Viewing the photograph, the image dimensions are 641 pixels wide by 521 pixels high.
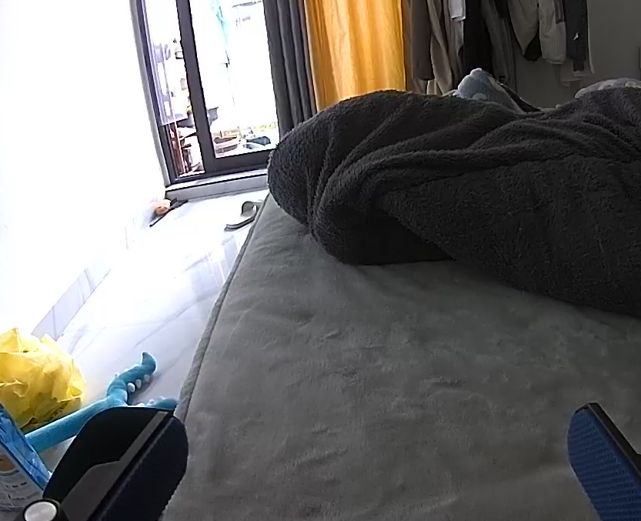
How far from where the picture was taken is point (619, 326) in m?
0.392

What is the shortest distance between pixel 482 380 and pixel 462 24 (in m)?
1.770

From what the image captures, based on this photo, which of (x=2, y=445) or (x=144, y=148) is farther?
(x=144, y=148)

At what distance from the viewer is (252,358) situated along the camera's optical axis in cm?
43.2

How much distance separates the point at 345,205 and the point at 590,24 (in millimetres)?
2245

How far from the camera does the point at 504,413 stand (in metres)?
0.322

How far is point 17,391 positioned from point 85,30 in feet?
5.029

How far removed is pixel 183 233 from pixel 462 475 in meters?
1.954

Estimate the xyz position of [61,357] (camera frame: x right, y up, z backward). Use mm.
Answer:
(-674, -240, -1073)

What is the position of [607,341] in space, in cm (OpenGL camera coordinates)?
(26.6, -7.5, -37.8)

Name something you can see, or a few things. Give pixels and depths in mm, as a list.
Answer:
- crumpled yellow plastic bag (24,376): 996 mm
- dark fleece blanket (571,210): 441 mm

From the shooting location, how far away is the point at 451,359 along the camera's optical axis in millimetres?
393

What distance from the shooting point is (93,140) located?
1.802m

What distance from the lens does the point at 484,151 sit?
1.658ft

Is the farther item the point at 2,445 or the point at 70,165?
the point at 70,165

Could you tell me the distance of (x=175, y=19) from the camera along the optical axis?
2.258m

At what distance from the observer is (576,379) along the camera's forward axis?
0.340 metres

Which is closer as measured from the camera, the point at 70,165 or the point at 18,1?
the point at 18,1
